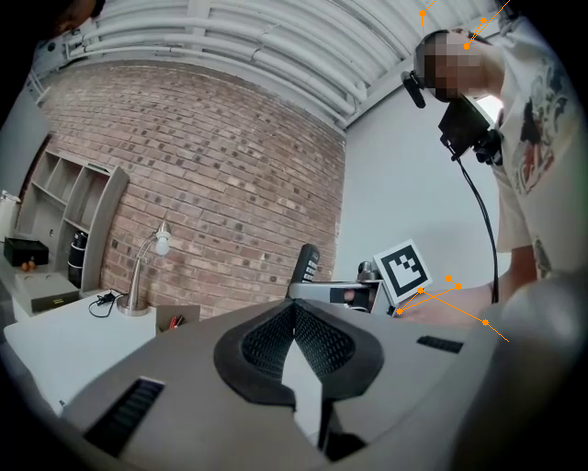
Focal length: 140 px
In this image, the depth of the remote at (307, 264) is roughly 21.0 cm.
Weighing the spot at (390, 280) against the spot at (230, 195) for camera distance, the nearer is the spot at (390, 280).
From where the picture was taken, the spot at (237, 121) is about 76.1 cm away.
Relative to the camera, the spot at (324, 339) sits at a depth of 7.1 cm.
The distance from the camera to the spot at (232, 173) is 72.4 cm.
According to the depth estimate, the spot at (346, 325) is 6.8 cm from the camera.
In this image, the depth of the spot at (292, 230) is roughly 86.3 cm.
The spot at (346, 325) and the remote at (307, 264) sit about 14.3 cm from each other.
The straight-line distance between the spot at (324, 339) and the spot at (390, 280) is 11.8 cm.
